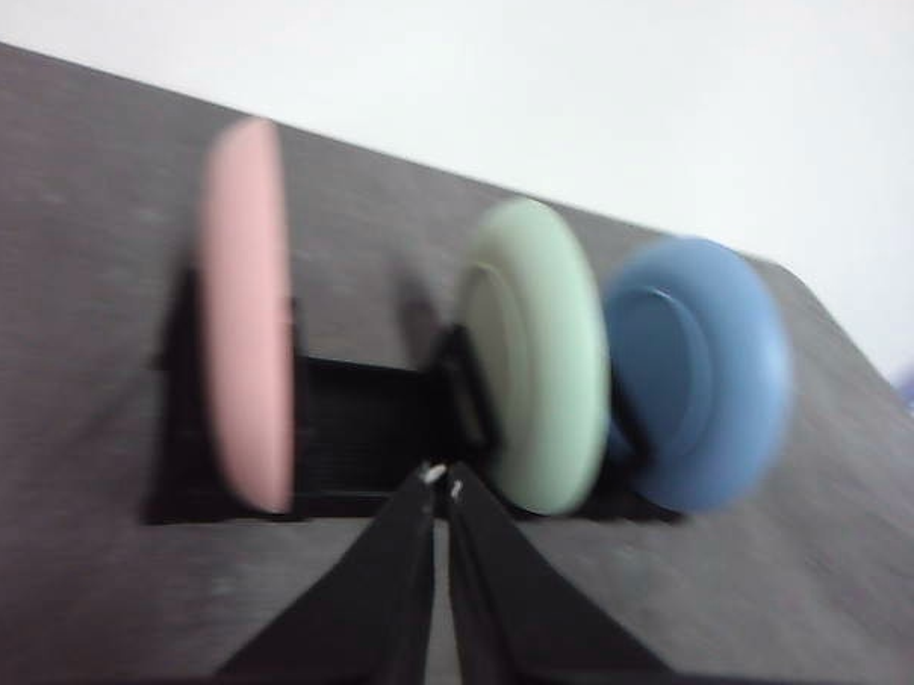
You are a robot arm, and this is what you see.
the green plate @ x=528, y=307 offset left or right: right 4.5 centimeters
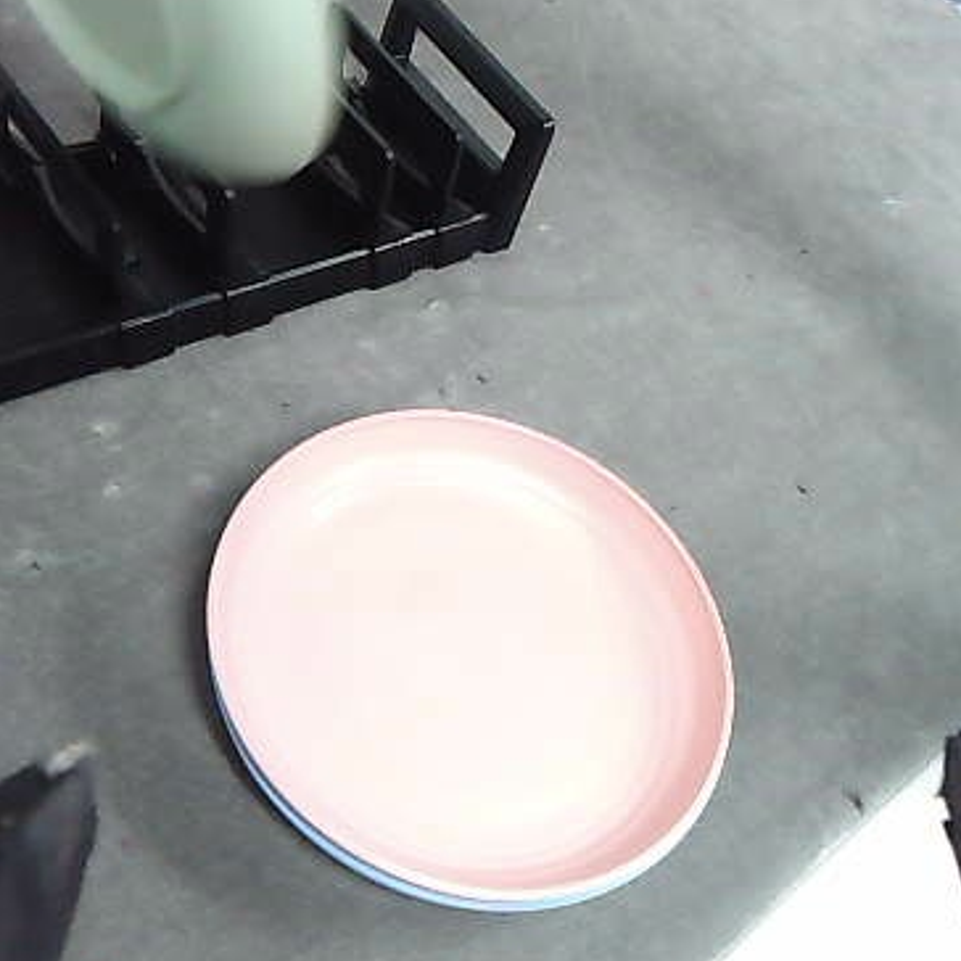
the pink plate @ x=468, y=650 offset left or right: left 2.2 centimeters
